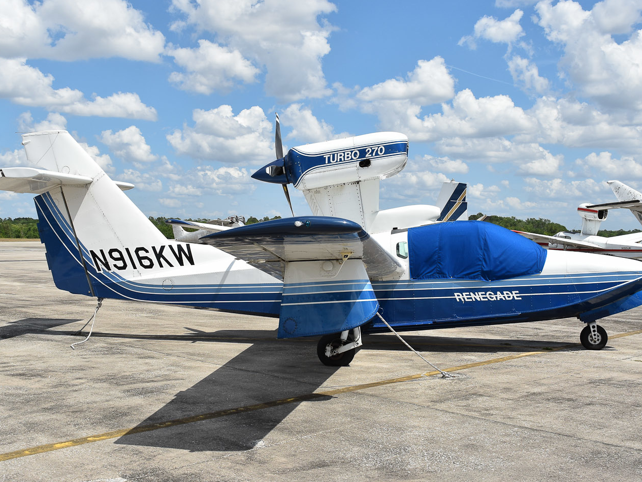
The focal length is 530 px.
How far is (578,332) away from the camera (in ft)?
39.3

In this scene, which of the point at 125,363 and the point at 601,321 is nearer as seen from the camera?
the point at 125,363

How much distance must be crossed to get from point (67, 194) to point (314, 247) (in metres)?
6.31

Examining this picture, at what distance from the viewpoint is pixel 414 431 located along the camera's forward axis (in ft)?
17.8

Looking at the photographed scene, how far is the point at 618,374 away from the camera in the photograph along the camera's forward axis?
25.5 ft

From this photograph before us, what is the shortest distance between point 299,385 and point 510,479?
12.2 feet

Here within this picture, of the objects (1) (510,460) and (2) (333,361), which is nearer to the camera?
(1) (510,460)

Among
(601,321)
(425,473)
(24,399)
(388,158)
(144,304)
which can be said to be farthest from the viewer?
(144,304)

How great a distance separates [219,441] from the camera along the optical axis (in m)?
5.17

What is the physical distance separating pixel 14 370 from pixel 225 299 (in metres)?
3.57

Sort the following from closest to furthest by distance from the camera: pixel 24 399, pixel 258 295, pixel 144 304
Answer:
pixel 24 399, pixel 258 295, pixel 144 304

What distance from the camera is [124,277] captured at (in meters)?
10.5

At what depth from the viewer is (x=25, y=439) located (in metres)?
5.24

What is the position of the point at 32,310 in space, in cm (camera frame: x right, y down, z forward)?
(-823, 198, 1524)

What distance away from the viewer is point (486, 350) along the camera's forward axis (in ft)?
32.5

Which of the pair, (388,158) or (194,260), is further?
(194,260)

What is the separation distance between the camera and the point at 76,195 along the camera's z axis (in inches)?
409

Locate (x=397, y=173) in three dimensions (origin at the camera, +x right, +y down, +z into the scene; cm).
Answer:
(126, -111, 865)

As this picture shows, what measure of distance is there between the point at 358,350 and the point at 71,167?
21.4ft

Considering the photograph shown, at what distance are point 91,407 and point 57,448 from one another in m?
1.38

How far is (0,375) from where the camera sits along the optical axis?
307 inches

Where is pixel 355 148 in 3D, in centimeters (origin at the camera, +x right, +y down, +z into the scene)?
(55, -149, 851)

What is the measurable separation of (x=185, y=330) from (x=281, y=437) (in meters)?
7.59
